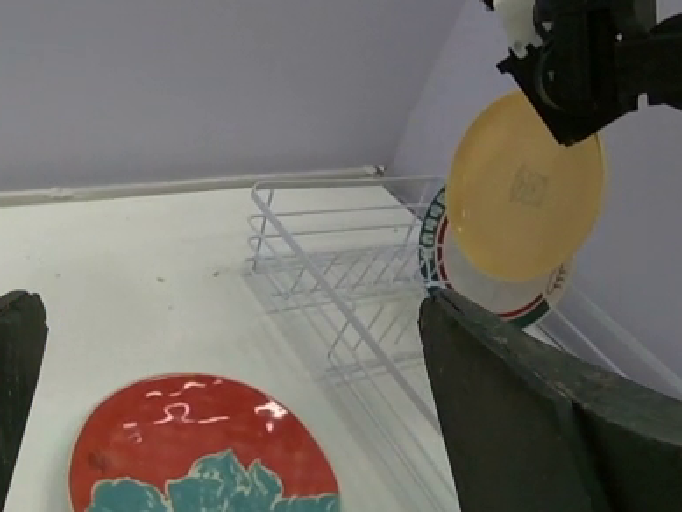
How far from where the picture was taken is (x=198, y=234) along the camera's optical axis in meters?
0.803

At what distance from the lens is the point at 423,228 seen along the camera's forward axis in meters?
0.832

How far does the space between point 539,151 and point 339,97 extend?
366mm

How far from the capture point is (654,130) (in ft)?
2.727

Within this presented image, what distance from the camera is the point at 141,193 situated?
83.7 centimetres

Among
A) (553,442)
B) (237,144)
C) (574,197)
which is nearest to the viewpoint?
(553,442)

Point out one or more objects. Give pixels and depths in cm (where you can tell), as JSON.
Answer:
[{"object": "teal-rimmed plate", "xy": [491, 297]}, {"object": "tan plate", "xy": [526, 188], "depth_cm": 72.0}]

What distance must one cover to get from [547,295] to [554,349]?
0.648 m

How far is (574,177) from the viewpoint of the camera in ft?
2.219

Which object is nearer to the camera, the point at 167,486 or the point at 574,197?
the point at 167,486

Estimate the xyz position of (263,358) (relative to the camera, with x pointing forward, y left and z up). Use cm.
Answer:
(68.2, 7.8, -10.1)

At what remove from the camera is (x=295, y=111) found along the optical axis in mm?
950

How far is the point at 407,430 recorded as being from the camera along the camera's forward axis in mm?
676

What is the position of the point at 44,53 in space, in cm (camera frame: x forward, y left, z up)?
(67.8, 31.0, 21.2)

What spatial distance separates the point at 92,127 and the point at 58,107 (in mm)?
50

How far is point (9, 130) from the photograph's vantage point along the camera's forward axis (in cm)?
71.0

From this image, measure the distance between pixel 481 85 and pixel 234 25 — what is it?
383mm

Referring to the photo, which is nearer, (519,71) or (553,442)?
(553,442)
